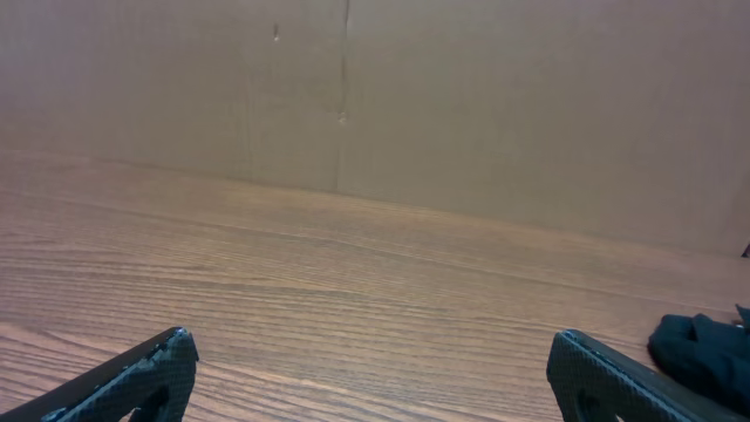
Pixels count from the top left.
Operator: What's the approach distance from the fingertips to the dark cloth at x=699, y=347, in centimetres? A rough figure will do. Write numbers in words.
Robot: twenty-one centimetres
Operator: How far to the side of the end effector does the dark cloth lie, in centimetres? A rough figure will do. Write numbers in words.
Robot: right by thirty-two centimetres
